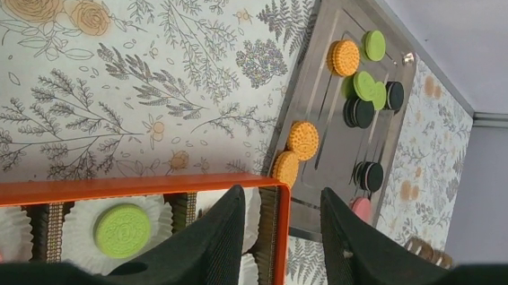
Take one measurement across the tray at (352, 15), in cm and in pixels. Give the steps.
Actual size ~ 35.2 cm
Opposite edges: (311, 239), (373, 0)
Size in pixels = sqrt((373 - 311)**2 + (239 - 0)**2) = 247 px
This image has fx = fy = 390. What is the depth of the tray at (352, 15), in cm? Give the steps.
Depth = focal length * actual size / size in pixels = 390 * 35.2 / 247 = 55.6 cm
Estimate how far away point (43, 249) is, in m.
0.256
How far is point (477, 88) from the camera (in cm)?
83.2
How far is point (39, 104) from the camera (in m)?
0.281
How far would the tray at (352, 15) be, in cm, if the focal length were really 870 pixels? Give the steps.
Depth = focal length * actual size / size in pixels = 870 * 35.2 / 247 = 124.0 cm
